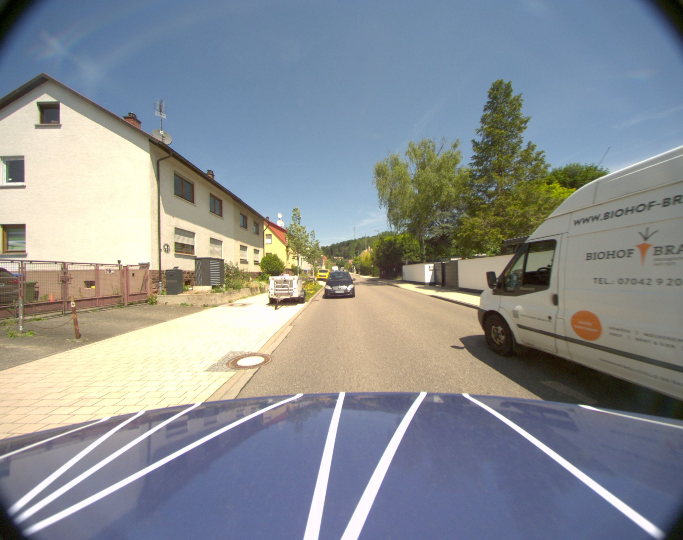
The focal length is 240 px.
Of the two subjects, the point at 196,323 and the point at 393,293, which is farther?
the point at 393,293

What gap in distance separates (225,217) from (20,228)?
918cm

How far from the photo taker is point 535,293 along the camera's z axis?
10.8 feet

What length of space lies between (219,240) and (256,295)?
4844mm

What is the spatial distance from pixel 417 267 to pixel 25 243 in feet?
77.1

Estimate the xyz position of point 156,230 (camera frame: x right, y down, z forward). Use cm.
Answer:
(-844, -189, 1085)

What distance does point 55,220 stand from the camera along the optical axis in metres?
10.4

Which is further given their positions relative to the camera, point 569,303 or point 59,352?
point 59,352

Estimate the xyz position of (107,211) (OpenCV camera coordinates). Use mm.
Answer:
(-10234, -2660, 10416)

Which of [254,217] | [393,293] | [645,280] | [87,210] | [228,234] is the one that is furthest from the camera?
[254,217]

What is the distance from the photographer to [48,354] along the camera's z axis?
4929 millimetres

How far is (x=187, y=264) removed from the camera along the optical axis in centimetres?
1308

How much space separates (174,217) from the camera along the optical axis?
474 inches

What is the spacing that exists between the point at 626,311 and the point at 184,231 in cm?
1554

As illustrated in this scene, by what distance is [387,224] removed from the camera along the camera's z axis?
26.3 meters

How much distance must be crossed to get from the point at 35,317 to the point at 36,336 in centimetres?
139

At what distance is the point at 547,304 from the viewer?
10.7 ft

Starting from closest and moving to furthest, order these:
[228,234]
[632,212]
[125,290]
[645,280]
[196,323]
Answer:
1. [645,280]
2. [632,212]
3. [196,323]
4. [125,290]
5. [228,234]

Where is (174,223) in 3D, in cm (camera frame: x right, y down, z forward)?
(-846, -245, 1204)

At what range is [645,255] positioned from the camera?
7.11 ft

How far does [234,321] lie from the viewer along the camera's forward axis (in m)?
8.16

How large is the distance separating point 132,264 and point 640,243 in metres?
14.5
